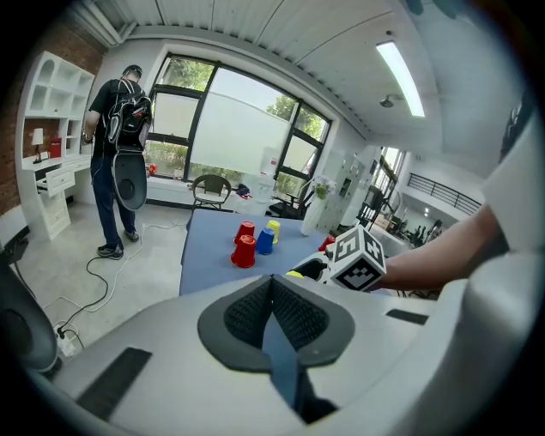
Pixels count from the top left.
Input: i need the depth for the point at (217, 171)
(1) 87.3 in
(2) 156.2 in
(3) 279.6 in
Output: (1)
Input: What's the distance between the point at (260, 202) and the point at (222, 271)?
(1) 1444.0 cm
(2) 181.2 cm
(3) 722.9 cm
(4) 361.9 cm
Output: (2)
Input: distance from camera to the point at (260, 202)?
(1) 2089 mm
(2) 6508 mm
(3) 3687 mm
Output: (1)
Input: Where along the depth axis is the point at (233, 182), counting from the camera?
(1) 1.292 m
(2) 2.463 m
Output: (2)
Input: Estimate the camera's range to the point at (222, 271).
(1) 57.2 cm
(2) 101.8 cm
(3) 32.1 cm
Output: (3)
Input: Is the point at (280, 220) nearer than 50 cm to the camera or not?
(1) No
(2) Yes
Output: (1)
